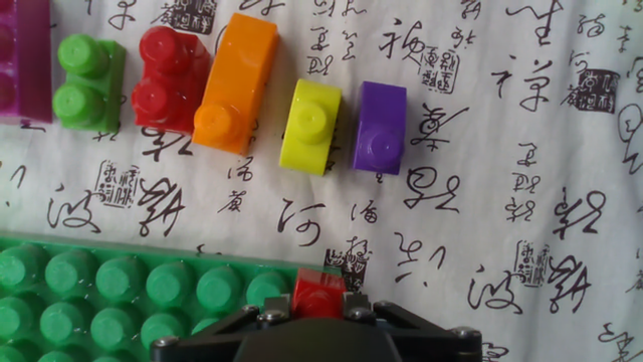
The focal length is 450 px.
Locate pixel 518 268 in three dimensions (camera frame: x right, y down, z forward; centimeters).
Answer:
(14.1, 6.7, 33.1)

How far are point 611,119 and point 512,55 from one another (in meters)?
0.086

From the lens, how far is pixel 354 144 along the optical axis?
0.316 meters

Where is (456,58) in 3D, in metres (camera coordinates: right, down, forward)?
(0.097, -0.087, 0.335)

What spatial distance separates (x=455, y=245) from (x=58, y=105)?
284 mm

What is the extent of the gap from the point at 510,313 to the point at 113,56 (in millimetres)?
333

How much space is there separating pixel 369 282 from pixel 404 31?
0.184m

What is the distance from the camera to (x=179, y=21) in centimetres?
33.0

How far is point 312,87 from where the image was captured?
0.979 feet

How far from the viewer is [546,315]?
1.088 ft

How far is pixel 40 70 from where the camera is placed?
1.028 feet

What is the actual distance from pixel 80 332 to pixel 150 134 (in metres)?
0.138

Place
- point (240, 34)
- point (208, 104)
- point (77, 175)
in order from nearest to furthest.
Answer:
point (208, 104), point (240, 34), point (77, 175)

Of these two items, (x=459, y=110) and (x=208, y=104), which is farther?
(x=459, y=110)

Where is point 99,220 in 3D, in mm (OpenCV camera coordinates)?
(-158, 31, 322)

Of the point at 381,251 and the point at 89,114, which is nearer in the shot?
the point at 89,114

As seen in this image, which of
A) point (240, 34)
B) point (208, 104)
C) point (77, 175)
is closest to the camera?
point (208, 104)

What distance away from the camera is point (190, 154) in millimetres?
327

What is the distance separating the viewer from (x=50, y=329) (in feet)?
0.941

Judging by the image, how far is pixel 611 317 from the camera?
334 millimetres

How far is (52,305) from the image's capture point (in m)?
0.290

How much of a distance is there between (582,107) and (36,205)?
399mm

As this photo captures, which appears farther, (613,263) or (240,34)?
(613,263)
